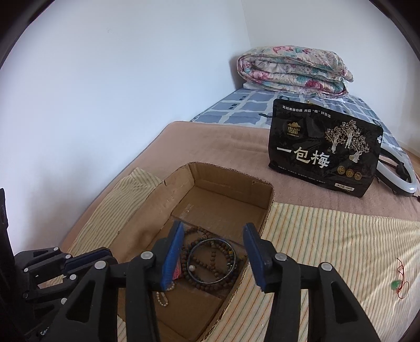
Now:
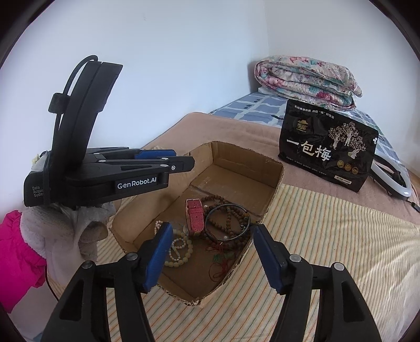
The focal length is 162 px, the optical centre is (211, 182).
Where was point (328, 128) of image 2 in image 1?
[324, 129]
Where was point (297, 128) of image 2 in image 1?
[288, 133]
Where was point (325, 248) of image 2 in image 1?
hidden
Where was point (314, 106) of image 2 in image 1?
[305, 105]
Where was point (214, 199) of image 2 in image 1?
[197, 231]
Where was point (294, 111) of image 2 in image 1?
[282, 112]
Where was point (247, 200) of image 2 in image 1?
[234, 229]
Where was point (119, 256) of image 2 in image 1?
hidden
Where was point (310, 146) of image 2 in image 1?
[305, 152]
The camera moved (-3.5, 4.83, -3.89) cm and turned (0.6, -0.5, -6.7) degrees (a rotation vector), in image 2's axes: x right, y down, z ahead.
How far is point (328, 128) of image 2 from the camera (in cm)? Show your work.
In image 1: (324, 129)
Lens distortion: too large to triangulate
Depth ~ 26.9 cm
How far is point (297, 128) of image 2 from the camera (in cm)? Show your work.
In image 1: (288, 133)
Lens distortion: too large to triangulate
Depth ~ 31.2 cm
